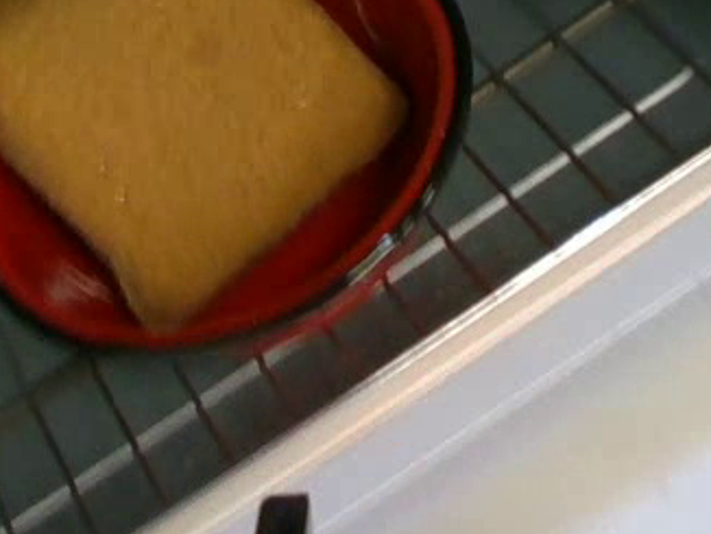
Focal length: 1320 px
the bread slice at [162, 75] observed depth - 402 mm
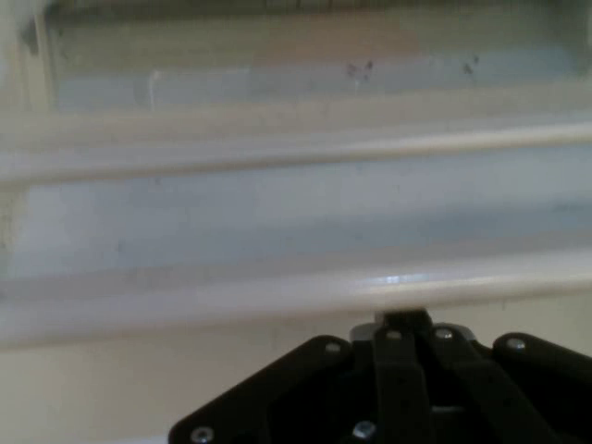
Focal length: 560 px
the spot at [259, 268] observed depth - 164 mm
